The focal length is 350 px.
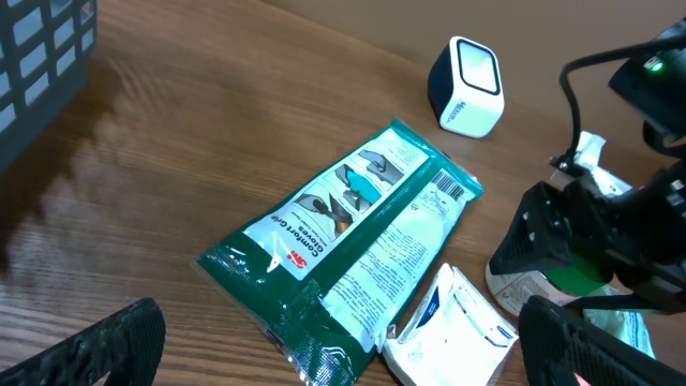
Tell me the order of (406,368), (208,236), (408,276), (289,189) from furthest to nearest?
(289,189)
(408,276)
(208,236)
(406,368)

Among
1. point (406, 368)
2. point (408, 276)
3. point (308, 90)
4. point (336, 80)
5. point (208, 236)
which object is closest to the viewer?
point (406, 368)

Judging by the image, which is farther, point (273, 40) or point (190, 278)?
point (273, 40)

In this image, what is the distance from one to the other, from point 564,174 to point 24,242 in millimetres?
419

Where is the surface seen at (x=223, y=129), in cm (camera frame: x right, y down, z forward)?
(-11.8, -6.4, 34.3)

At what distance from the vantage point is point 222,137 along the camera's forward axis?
335 mm

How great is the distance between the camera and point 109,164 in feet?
0.893

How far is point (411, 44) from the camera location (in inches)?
23.51

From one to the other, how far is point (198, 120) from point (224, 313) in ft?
0.633

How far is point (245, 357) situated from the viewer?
0.224 meters

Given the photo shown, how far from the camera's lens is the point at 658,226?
0.753 feet

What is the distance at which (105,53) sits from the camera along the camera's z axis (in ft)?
1.134

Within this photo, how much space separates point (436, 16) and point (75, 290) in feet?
1.916

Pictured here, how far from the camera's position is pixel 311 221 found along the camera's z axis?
0.294 m

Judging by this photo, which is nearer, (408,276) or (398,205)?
(408,276)

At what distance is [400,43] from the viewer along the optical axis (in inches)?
23.47

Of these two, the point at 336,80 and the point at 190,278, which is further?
the point at 336,80

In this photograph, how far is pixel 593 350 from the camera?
0.068 m

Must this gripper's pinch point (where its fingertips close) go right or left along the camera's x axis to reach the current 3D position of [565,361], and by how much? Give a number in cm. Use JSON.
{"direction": "right", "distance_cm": 4.9}

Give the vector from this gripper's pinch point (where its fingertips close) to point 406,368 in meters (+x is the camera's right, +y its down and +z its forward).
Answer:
(0.044, 0.084, 0.138)

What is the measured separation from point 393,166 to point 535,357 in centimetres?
30.6

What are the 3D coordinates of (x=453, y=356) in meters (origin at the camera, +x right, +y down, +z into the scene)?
(0.083, 0.122, 0.259)

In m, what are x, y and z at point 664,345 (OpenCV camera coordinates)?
(0.362, 0.172, 0.390)

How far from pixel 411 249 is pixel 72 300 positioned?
25.2cm

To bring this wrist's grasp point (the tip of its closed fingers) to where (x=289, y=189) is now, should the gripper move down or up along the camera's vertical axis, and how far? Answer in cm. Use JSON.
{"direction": "up", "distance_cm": 3.8}

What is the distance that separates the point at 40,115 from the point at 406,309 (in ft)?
1.027

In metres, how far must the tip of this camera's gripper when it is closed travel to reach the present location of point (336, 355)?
0.164
